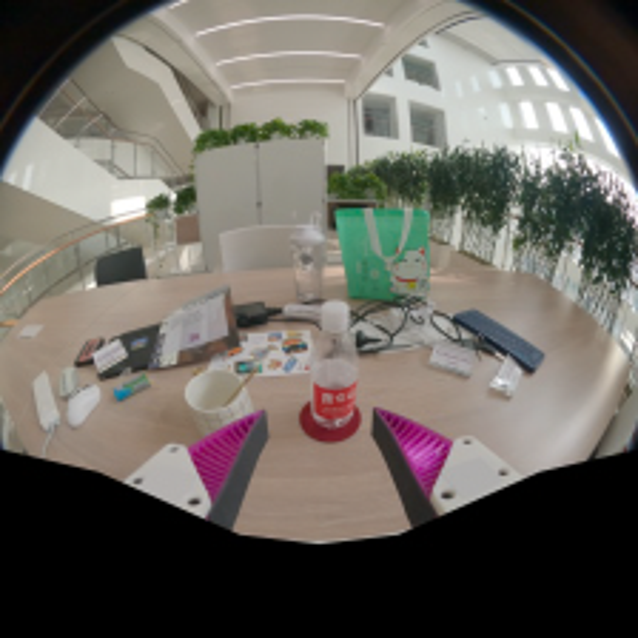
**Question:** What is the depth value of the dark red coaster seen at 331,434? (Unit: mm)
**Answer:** 311 mm

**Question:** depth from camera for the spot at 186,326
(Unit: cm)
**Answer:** 52.4 cm

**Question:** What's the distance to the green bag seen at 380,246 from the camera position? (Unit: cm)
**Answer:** 61.1 cm

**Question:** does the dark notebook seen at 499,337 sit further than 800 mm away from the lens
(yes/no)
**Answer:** No

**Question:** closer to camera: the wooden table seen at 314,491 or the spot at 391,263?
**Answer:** The wooden table seen at 314,491

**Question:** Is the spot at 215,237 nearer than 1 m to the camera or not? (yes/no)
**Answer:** No

